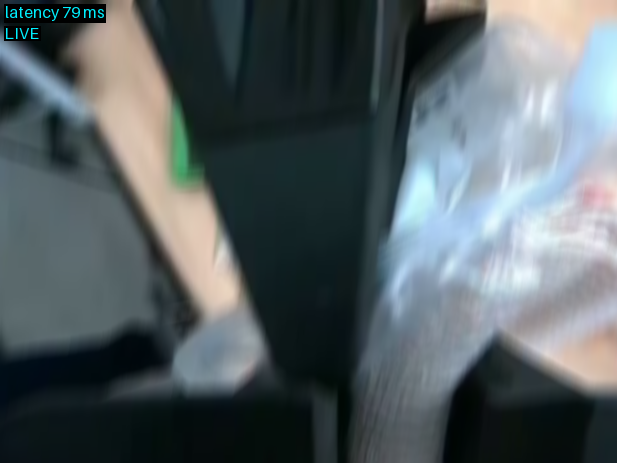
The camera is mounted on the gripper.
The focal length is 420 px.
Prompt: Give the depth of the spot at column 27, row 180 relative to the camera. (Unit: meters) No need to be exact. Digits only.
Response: 1.82

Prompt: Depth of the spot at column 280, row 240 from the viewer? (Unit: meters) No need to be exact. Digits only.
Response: 0.07

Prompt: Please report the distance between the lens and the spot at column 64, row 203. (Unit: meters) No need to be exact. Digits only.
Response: 1.72

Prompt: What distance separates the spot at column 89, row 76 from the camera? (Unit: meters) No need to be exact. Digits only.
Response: 0.58

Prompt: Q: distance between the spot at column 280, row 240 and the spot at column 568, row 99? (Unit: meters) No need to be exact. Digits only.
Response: 0.08

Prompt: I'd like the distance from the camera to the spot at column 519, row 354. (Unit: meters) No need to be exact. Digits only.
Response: 0.07

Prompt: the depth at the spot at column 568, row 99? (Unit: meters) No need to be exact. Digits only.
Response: 0.09

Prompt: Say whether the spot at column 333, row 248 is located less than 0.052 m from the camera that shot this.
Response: no

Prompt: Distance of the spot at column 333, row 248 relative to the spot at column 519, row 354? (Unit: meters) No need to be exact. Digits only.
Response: 0.04

